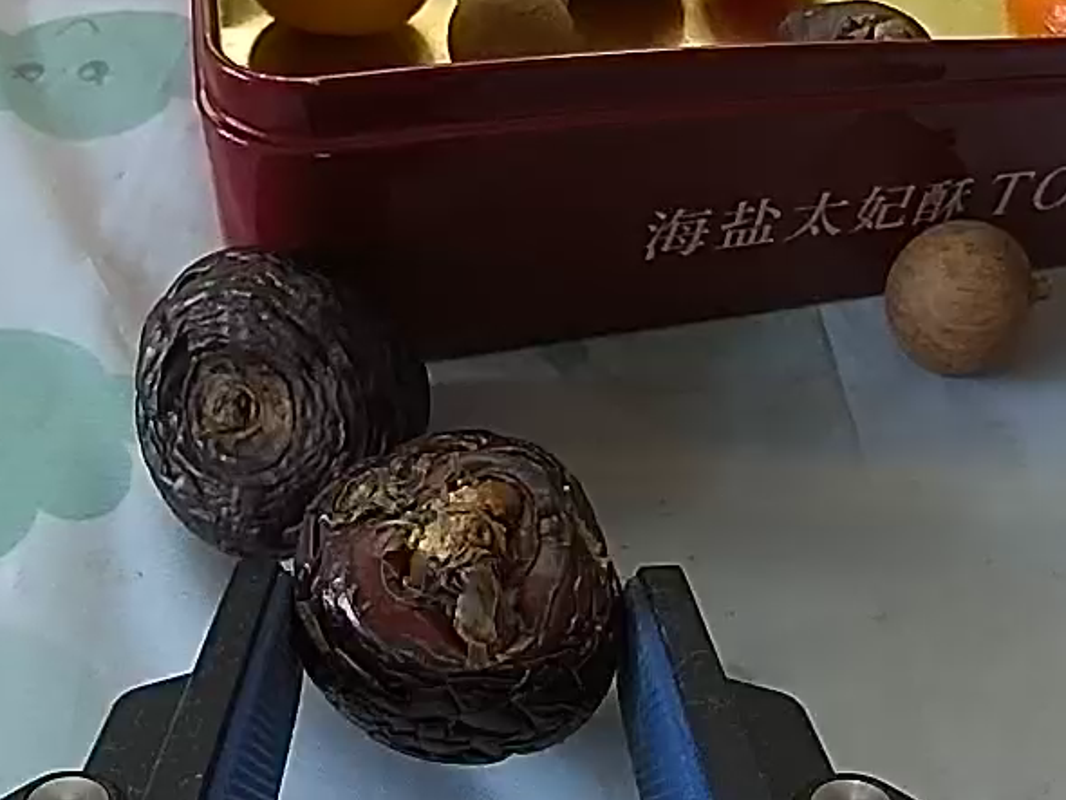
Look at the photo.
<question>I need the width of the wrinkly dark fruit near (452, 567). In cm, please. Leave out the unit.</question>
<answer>3</answer>
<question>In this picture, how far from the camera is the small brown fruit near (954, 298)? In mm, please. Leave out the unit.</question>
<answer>155</answer>
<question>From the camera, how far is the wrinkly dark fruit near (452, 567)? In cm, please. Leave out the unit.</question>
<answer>11</answer>
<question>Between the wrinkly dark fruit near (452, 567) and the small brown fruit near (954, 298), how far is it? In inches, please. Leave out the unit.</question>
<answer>4</answer>
